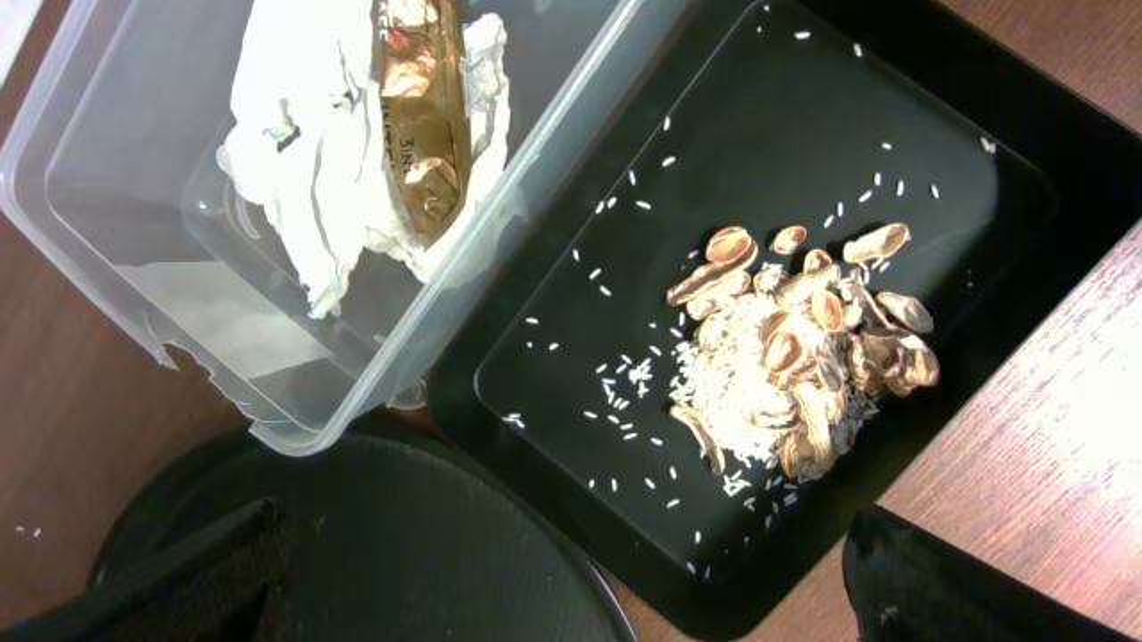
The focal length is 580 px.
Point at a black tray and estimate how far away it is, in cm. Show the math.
Position in the image: (787, 113)
Opposite edges: (567, 532), (980, 36)
Size in pixels = sqrt((980 - 567)**2 + (532 - 36)**2) = 645 px
Real size ~ 27.8 cm
Depth = focal length * real size / size in pixels = 580 * 27.8 / 645 = 25.0 cm
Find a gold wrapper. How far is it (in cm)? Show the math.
Position in the image: (422, 36)
Opposite edges: (386, 124), (466, 119)
Size in pixels = sqrt((466 - 386)**2 + (124 - 119)**2) = 80 px
Real size ~ 3.8 cm
Depth = focal length * real size / size in pixels = 580 * 3.8 / 80 = 27.6 cm
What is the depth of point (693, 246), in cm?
28.3
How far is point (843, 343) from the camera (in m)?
0.26
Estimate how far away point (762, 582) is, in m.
0.27
